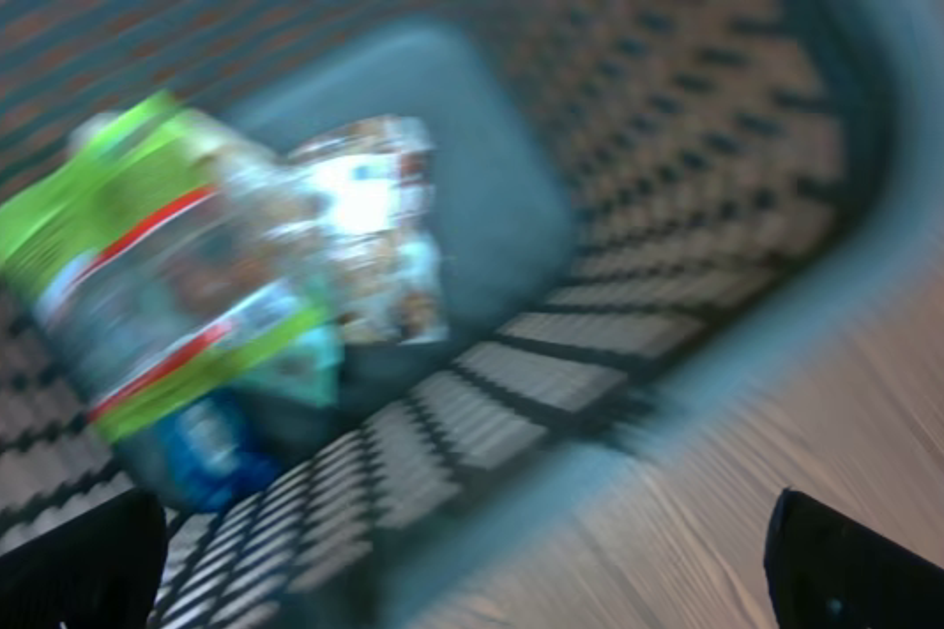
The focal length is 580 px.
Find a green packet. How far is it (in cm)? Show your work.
Position in the image: (122, 248)
Endpoints: (63, 164), (221, 384)
Apparent size = sqrt((221 - 63)**2 + (384 - 164)**2) = 271 px
Real size ~ 17.1 cm
Distance = focal length * real size / apparent size = 580 * 17.1 / 271 = 36.6 cm
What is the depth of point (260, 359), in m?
0.346
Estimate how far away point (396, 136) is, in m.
0.400
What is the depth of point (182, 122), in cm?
37.3
